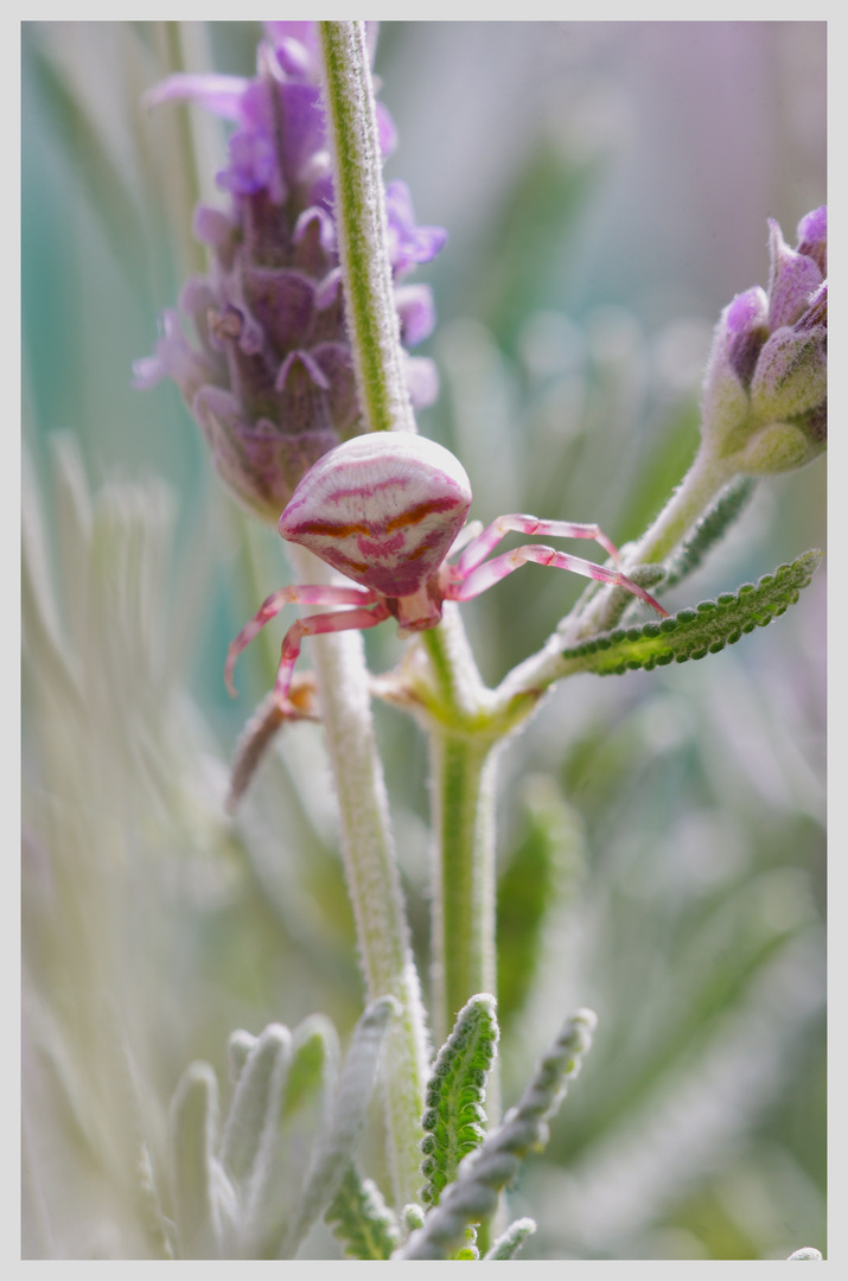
(1) Pixel (314,885) and the crab spider at (401,543): which one is nearer to the camera?
Solution: the crab spider at (401,543)
(2) Which is farther from the spot the photo was taken from, the fuzzy green stem at (370,883) or pixel (553,858)?
Solution: pixel (553,858)
(3) What distance separates the small purple flower at (281,279) from the camera?
Solution: about 66 mm
(4) Find the distance between the green serrated leaf at (694,624) and the camera.
Solution: about 59 mm
(5) So how far away from us is pixel (469,891) in this picture?
Solution: about 68 mm
(6) Pixel (58,1027) is how far from the camera?
Solution: about 77 mm
(7) Based on this photo, what's the distance between the small purple flower at (281,279) and the green serrated leaf at (694,624)?
Solution: about 21 mm
